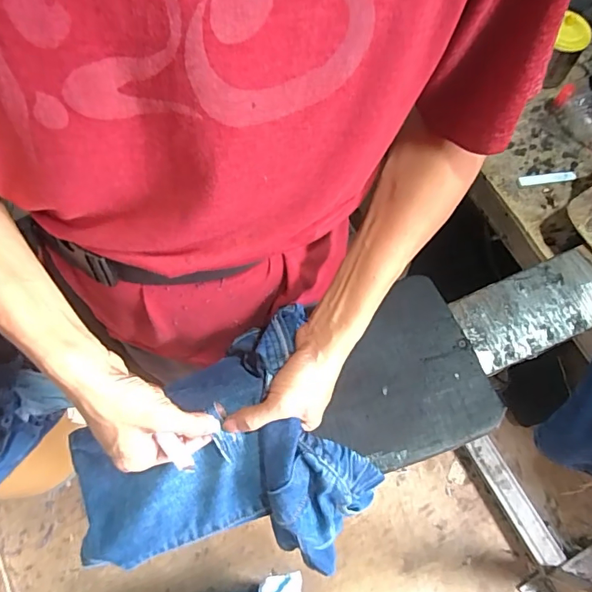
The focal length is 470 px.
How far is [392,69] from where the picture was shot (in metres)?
0.269

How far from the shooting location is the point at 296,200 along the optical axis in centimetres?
34.8

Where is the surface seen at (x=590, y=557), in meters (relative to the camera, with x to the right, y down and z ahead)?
(0.780, 0.689, 1.159)

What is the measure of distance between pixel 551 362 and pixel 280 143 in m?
1.340

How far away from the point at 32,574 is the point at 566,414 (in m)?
1.420

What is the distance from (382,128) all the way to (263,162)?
8.2cm

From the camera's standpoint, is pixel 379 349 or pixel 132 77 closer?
pixel 132 77

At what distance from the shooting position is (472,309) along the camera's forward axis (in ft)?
1.785

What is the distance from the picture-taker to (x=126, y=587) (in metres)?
1.289

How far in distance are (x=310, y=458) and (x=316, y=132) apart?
28.8cm

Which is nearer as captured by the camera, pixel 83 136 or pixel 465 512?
pixel 83 136

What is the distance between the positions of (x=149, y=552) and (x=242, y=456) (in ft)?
0.435

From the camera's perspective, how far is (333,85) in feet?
0.868

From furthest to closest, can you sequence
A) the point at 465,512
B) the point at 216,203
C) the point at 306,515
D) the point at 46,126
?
1. the point at 465,512
2. the point at 306,515
3. the point at 216,203
4. the point at 46,126

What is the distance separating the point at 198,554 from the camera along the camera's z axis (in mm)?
1293

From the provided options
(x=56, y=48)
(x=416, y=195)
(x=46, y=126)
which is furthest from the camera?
(x=416, y=195)

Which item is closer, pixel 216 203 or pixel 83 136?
pixel 83 136

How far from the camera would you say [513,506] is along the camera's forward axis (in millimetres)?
1216

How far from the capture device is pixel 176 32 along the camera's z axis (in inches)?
8.51

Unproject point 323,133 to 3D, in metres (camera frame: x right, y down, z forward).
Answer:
(0.019, -0.101, 0.295)

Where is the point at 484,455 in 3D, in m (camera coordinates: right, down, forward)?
(0.529, 0.445, 1.255)

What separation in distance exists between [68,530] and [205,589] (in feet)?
1.391

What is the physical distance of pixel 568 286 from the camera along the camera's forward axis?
541 millimetres
